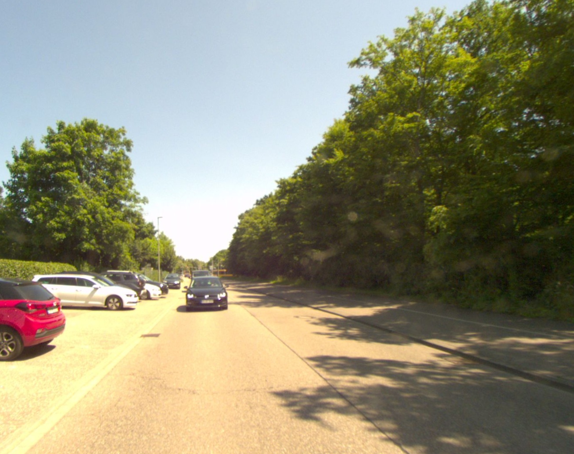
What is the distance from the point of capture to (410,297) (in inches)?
746

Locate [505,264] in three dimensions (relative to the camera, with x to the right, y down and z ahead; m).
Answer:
(7.63, 1.44, 15.97)

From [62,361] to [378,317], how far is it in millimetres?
9593

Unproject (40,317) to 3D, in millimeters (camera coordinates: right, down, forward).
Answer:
(-4533, 1628, 6527)

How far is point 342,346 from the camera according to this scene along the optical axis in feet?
27.7

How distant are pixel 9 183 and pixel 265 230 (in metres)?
32.6

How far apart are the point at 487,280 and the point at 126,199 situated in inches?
1051

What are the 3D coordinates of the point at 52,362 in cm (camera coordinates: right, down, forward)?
(-452, 257, 680)

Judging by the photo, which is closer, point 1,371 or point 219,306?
point 1,371

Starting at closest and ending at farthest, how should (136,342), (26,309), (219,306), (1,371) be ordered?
(1,371)
(26,309)
(136,342)
(219,306)

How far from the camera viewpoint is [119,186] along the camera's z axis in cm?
3261

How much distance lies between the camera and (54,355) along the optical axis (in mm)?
7251

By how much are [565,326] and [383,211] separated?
12440 mm

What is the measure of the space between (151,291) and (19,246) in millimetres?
16855

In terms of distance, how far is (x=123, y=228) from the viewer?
30326 mm

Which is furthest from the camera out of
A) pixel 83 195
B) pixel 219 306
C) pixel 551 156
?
pixel 83 195

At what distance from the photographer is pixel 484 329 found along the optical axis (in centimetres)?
1039

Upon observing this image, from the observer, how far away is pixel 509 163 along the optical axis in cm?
1381

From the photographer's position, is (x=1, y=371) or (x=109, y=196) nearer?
(x=1, y=371)

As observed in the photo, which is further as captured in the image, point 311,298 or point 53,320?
point 311,298

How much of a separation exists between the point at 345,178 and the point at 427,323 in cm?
1558

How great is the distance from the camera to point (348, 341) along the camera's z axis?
9.05 metres

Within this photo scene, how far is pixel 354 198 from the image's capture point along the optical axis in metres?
27.1
